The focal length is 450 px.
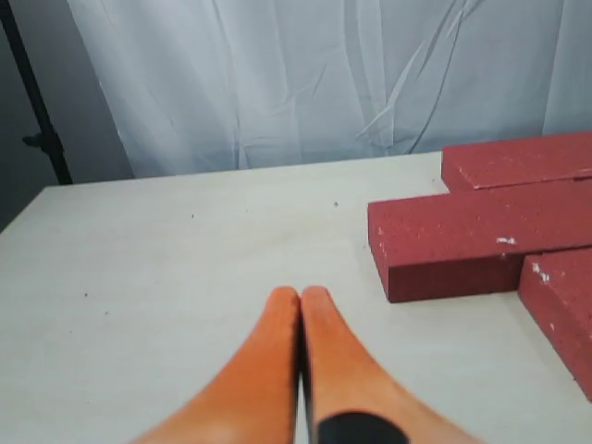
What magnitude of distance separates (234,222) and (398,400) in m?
0.551

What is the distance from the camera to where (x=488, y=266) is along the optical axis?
0.433m

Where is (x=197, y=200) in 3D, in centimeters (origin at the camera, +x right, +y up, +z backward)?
(-14.4, 0.2, -67.7)

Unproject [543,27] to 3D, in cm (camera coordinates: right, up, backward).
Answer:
(36.9, 25.8, -68.1)

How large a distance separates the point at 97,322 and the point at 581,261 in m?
0.464

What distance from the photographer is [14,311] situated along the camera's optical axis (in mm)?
499

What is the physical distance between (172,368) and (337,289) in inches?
6.99

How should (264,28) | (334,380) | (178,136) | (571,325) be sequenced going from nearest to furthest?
(334,380), (571,325), (264,28), (178,136)

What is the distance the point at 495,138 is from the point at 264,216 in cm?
42.7

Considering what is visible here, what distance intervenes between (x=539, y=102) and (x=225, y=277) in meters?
0.577

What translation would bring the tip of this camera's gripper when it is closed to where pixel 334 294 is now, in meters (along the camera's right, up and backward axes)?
(0.040, -0.065, -0.351)

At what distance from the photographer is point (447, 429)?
6.0 centimetres

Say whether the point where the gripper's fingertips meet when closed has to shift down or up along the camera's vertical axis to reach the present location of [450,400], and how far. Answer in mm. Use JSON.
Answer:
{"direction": "down", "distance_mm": 122}

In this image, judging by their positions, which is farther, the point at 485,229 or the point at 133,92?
the point at 133,92

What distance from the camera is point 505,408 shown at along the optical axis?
1.133 feet

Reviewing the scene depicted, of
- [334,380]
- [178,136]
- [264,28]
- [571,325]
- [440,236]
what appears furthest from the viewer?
[178,136]

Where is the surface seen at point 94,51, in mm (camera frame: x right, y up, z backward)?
(-315, 237, -727)

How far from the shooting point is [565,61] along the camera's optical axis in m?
0.704

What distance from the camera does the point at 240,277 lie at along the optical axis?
1.671ft

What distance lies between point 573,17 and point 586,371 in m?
0.549

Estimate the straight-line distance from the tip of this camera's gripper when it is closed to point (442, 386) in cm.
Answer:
29.7

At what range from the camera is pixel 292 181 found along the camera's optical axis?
69.6 centimetres

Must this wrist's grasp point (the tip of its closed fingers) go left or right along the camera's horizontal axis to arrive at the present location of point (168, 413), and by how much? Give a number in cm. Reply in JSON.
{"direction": "left", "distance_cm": 10.3}

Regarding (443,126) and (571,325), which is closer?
(571,325)

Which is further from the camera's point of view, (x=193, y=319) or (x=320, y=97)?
(x=320, y=97)

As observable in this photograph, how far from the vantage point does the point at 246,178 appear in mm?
721

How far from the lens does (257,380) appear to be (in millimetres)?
74
